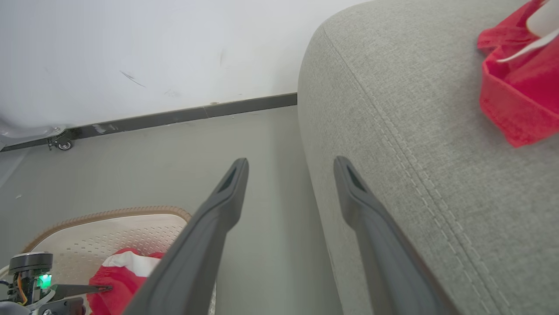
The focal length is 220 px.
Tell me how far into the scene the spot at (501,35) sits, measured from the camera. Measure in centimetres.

15.2 cm

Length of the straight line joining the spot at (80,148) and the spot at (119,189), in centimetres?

27.8 cm

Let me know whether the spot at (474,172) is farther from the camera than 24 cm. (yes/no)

no

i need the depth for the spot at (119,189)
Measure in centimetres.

58.2 cm

